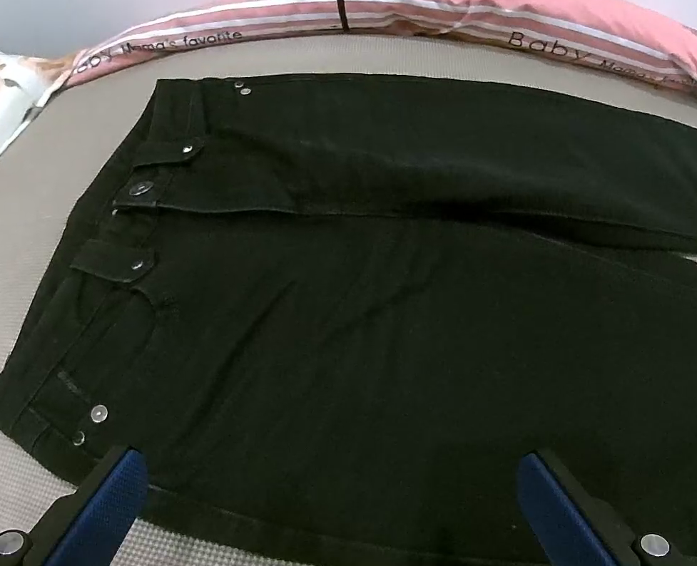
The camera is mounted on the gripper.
Question: Can you tell me which is farther away, the waistband @ column 100, row 266 or the surface at column 470, row 8?
Answer: the surface at column 470, row 8

Question: Can you tell me which is farther away, the pants @ column 400, row 295 or the surface at column 326, row 443?
Answer: the pants @ column 400, row 295

Question: Can you tell me which is farther away, the surface at column 650, row 332 or the surface at column 436, row 163?
Answer: the surface at column 436, row 163

Question: Can you tell me which is farther away, the surface at column 250, row 152 or the surface at column 322, row 544?
Answer: the surface at column 250, row 152

Question: What's the distance from my viewpoint to the surface at column 356, row 197?
Answer: approximately 27.4 cm

Question: how far apart the waistband @ column 100, row 266 and the pants @ column 400, row 295
Answer: approximately 18.6 cm

Question: Distance from the surface at column 326, row 443 to the surface at column 356, row 197?
Answer: approximately 15.4 cm

